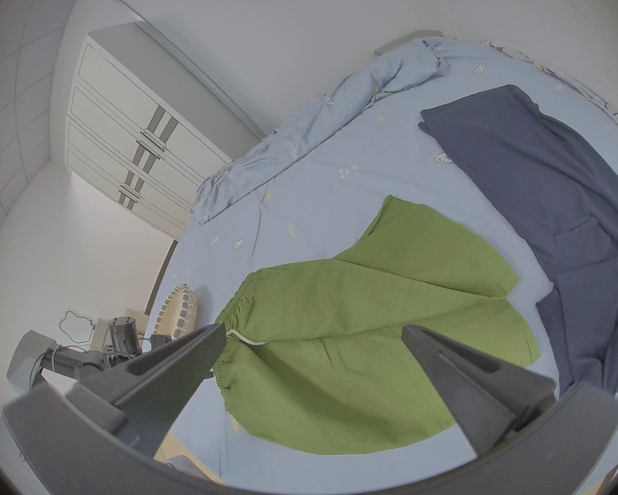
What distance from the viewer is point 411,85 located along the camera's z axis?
1.486 ft

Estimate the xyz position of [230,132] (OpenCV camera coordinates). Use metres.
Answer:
(-0.617, -0.881, 1.291)

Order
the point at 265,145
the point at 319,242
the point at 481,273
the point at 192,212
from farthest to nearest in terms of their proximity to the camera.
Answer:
1. the point at 192,212
2. the point at 265,145
3. the point at 319,242
4. the point at 481,273

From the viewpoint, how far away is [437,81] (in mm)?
401

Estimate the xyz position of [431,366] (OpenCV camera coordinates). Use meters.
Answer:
(0.051, 0.051, 0.066)

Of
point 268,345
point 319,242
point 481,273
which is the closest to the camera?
point 481,273

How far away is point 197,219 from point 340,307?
1.079 m

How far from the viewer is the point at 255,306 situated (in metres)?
0.379

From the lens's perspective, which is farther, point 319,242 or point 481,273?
point 319,242

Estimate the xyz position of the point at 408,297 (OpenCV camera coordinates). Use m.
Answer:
(0.126, 0.065, 0.229)

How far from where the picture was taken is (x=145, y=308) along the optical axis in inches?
105.41

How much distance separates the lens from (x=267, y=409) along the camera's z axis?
229 mm

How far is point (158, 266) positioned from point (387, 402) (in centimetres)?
368.1

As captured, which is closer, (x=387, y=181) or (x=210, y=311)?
(x=387, y=181)

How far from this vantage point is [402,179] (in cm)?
33.5

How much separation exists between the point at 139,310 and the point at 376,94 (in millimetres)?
4064

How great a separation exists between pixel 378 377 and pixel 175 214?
7.167ft

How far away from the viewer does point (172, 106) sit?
35.05 inches

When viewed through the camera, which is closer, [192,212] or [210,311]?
[210,311]

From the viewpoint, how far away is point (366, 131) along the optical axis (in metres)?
0.486

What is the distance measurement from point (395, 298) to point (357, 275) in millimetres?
62

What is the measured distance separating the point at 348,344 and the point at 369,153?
0.415 meters

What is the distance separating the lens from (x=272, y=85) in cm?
119.7
